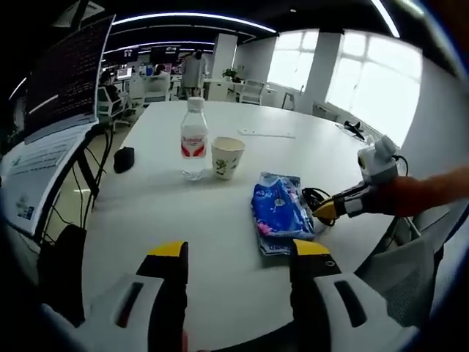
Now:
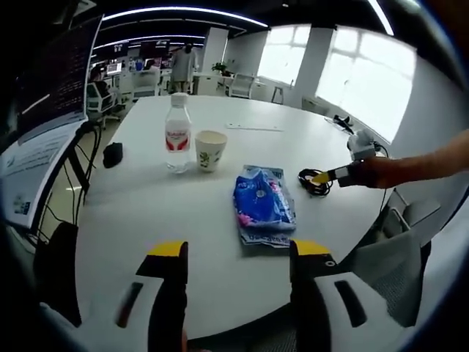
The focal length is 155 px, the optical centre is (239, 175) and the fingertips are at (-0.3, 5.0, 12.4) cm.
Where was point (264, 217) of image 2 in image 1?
[284, 226]
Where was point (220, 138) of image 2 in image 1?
[238, 145]
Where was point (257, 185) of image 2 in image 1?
[275, 193]
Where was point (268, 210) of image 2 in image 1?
[288, 219]
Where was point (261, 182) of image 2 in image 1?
[279, 191]
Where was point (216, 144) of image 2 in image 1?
[233, 151]
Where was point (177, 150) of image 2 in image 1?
[193, 157]
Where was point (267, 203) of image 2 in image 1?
[287, 212]
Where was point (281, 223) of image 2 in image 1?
[301, 233]
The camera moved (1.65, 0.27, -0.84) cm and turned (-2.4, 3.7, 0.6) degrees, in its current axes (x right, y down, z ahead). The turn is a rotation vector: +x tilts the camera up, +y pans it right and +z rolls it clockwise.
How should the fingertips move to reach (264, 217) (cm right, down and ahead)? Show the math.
Match in image 1: (284, 226)
Lens distortion: small
With the camera's turn undone = (284, 226) rotated by (2.4, -3.7, -0.6) degrees = (273, 218)
Parallax in x = 273 - 264 = 9 px, too small to triangulate
Estimated depth ~ 26.3 cm
Right of the camera ~ 4.5 cm
Down from the camera ~ 7.4 cm
Offset = (right, down, depth) - fingertips = (4.5, 7.4, 26.3) - (-0.3, 5.0, 12.4) = (4.8, 2.4, 13.9) cm
Between the fingers? no
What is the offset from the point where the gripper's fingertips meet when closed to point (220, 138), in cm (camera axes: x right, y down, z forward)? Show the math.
Match in image 1: (238, 145)
Lens distortion: small
With the camera's turn undone = (238, 145) rotated by (2.4, -3.7, -0.6) degrees = (228, 138)
Parallax in x = 228 - 220 = 8 px, too small to triangulate
Estimated depth ~ 35.2 cm
Right of the camera = (x - centre x) * depth / focal length = (220 - 239) * 35.2 / 155 = -4.3 cm
Down from the camera = (y - centre y) * depth / focal length = (138 - 175) * 35.2 / 155 = -8.4 cm
Offset = (right, down, depth) - fingertips = (-4.3, -8.4, 35.2) - (-0.3, 5.0, 12.4) = (-4.0, -13.4, 22.8) cm
Between the fingers? no
